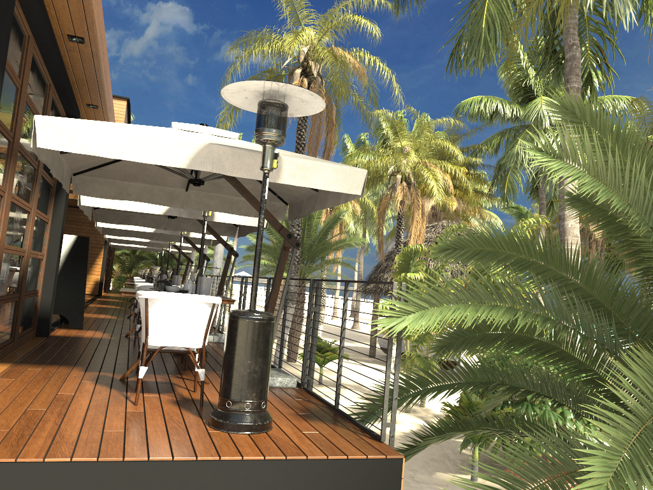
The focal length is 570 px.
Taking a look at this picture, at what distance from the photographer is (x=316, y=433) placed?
3562 millimetres

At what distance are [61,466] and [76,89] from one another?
16.9 ft

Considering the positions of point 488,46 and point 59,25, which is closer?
point 59,25

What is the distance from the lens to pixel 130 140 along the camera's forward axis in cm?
391

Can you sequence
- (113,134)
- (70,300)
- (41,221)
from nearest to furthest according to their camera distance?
(113,134) → (41,221) → (70,300)

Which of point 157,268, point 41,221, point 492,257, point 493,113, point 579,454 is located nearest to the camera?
point 579,454

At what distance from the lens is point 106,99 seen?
699 cm

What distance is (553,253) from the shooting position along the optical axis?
4502 millimetres

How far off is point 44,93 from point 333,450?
4767 millimetres

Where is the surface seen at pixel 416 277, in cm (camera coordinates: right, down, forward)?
(195, 93, 1223)

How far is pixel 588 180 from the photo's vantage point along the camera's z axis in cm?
312

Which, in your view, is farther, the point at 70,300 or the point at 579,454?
the point at 70,300

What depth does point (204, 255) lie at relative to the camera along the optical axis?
465 inches

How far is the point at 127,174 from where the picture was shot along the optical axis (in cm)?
598

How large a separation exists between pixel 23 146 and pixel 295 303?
46.4 ft

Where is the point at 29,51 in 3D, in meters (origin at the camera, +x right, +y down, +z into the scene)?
(-2.52, -1.54, 4.79)

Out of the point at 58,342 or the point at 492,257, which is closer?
the point at 492,257

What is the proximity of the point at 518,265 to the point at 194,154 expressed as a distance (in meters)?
2.68

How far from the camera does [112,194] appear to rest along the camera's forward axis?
20.0 ft

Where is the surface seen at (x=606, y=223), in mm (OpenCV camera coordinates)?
(2512, -95, 5080)

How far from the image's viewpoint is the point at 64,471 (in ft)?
8.78

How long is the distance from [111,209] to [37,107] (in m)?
3.79

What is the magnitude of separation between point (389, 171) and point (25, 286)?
1665 centimetres
